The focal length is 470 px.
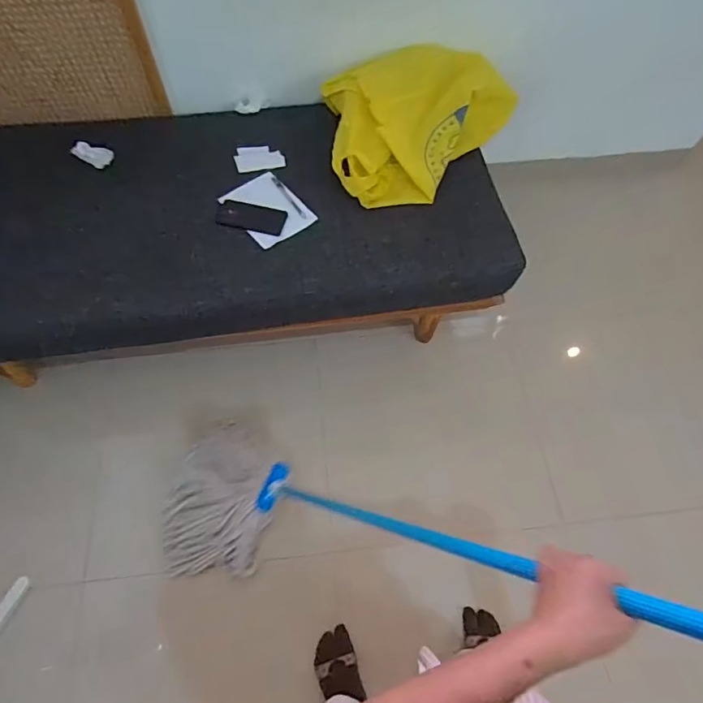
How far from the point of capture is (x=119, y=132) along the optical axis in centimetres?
129.0

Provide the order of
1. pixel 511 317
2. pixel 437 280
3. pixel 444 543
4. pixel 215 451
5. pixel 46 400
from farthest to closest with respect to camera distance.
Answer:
1. pixel 511 317
2. pixel 46 400
3. pixel 215 451
4. pixel 437 280
5. pixel 444 543

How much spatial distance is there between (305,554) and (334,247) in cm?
76.5

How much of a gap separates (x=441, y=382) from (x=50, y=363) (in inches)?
44.20

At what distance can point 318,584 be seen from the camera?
1.15m

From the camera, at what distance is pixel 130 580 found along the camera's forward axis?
125.1 centimetres

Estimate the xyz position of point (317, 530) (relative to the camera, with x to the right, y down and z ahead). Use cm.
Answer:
(-8.5, 45.1, 118.3)

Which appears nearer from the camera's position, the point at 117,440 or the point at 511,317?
the point at 117,440

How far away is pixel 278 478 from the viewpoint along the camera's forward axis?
120.1cm

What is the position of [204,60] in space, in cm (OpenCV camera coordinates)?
(-39.2, -77.9, 125.5)

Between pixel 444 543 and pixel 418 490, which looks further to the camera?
pixel 418 490

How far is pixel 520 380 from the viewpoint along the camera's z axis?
1441 millimetres

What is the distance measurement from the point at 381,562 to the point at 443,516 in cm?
24.3

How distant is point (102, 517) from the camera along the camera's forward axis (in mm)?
1306

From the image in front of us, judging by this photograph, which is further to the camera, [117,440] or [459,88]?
[117,440]

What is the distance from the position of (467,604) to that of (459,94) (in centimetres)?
126.1

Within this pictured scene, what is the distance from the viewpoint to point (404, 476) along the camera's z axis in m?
1.33

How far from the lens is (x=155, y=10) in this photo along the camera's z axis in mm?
1149

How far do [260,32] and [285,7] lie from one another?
10.2cm

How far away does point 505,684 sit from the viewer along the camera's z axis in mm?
346

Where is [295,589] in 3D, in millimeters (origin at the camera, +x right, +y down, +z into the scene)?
(-140, 589, 1161)

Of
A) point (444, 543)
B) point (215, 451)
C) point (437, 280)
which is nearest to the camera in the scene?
point (444, 543)

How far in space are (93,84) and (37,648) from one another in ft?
4.70
